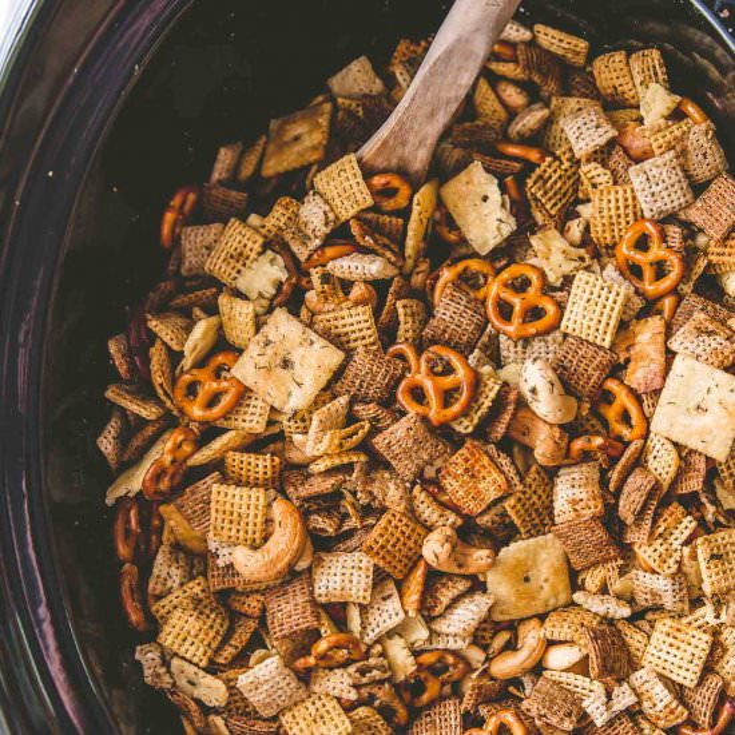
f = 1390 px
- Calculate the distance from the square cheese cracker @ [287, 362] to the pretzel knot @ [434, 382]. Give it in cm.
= 4.6
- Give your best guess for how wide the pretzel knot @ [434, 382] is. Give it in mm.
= 23
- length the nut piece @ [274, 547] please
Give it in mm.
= 25
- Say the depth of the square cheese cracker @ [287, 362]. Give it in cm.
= 42.8
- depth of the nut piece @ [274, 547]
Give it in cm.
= 41.8
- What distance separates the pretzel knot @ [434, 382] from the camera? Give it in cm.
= 42.0
